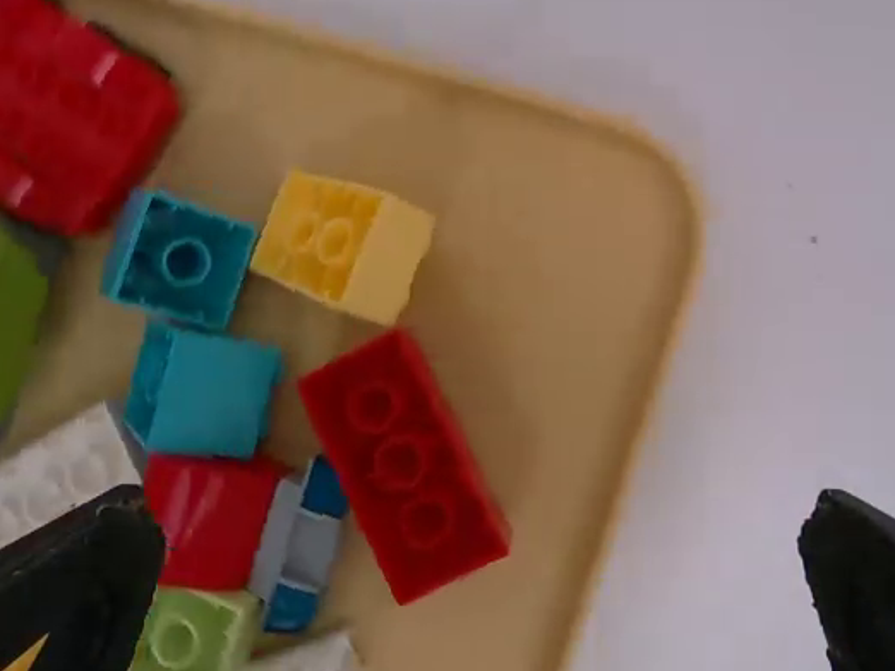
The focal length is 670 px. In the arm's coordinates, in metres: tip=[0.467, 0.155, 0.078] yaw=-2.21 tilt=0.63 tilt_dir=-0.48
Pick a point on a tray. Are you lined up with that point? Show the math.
Tray: pixel (552, 280)
Going straight down, the gripper lands at: (517, 457)
Offset right in the image ~ 0.011 m
Offset up in the image ~ 0.051 m
Image right, in the arm's axes = (cos(yaw), sin(yaw)) = (cos(-2.21), sin(-2.21)) = (-0.597, -0.803)
Image up, in the arm's axes = (-sin(yaw), cos(yaw)) = (0.803, -0.597)
Move = offset right * image right + offset up * image up = 0.011 * (-0.597, -0.803) + 0.051 * (0.803, -0.597) = (0.034, -0.039) m
Goal = tip + move = (0.467, 0.155) + (0.034, -0.039) = (0.501, 0.116) m
Distance to move = sqrt(0.034**2 + (-0.039)**2) = 0.052 m
Lined up (within 0.02 m)? 0.052 >= 0.02, so no
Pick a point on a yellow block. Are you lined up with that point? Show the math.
Yellow block: pixel (343, 242)
Going straight down, the gripper lands at: (517, 457)
Offset right in the image ~ -0.046 m
Offset up in the image ~ 0.060 m
Image right, in the arm's axes = (cos(yaw), sin(yaw)) = (cos(-2.21), sin(-2.21)) = (-0.597, -0.803)
Image up, in the arm's axes = (-sin(yaw), cos(yaw)) = (0.803, -0.597)
Move = offset right * image right + offset up * image up = -0.046 * (-0.597, -0.803) + 0.060 * (0.803, -0.597) = (0.076, 0.001) m
Goal = tip + move = (0.467, 0.155) + (0.076, 0.001) = (0.543, 0.156) m
Distance to move = sqrt(0.076**2 + 0.001**2) = 0.076 m
Lined up (within 0.02 m)? 0.076 >= 0.02, so no
